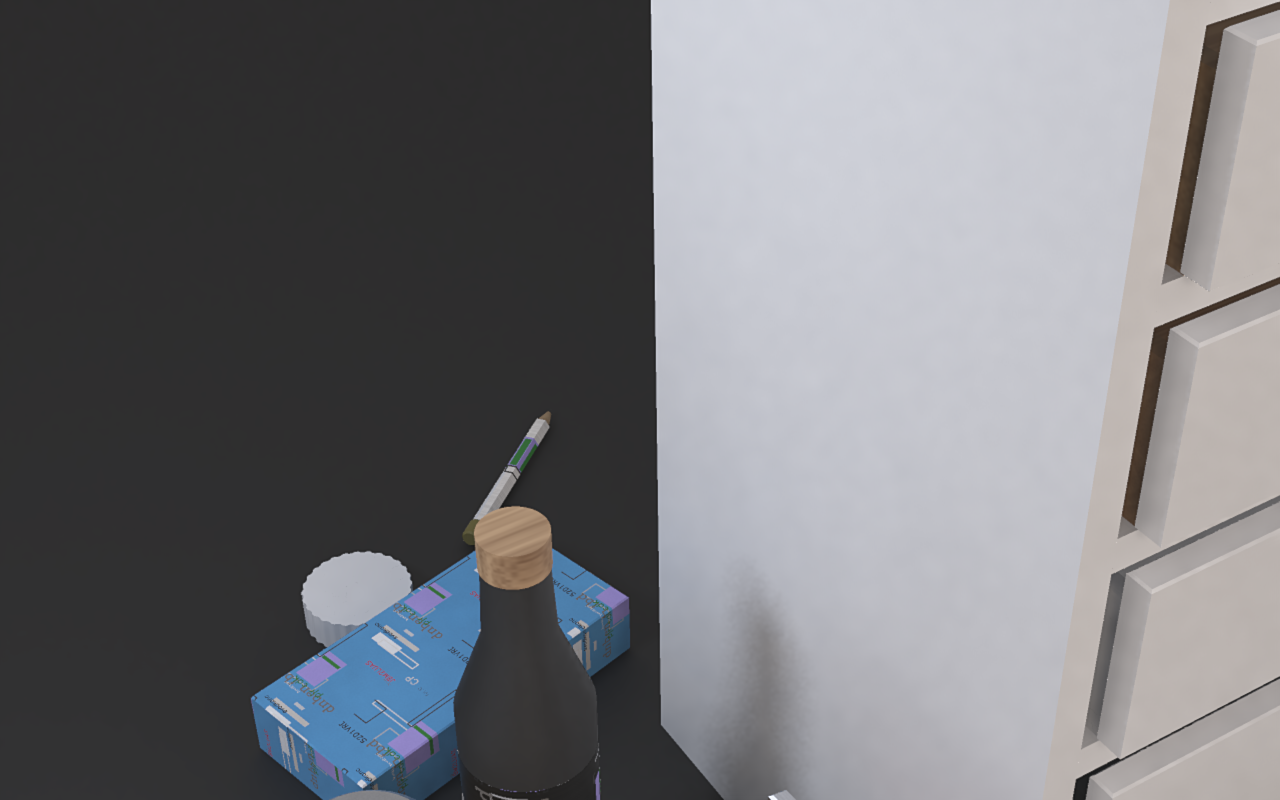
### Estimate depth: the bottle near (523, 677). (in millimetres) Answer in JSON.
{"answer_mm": 778}

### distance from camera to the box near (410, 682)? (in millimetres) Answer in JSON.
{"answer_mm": 962}

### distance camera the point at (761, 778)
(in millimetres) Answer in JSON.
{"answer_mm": 899}

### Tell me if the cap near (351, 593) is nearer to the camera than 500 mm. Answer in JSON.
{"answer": false}

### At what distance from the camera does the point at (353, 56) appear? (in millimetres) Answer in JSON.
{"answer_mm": 1591}

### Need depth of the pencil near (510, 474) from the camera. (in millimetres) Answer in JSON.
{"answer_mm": 1136}

